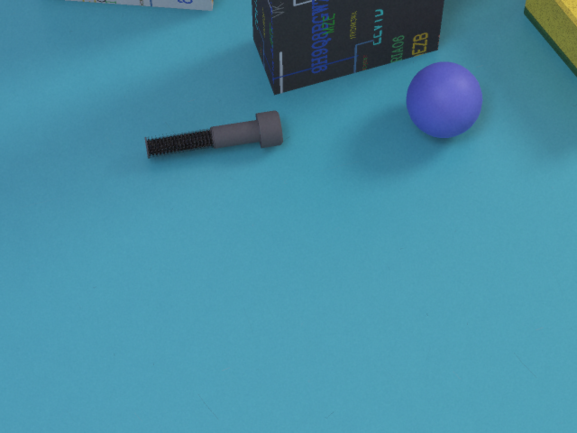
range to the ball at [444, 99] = 87.1 cm
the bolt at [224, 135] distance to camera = 88.7 cm
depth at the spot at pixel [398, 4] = 87.7 cm
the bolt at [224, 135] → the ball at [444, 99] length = 11.6 cm
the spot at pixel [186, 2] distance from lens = 93.5 cm
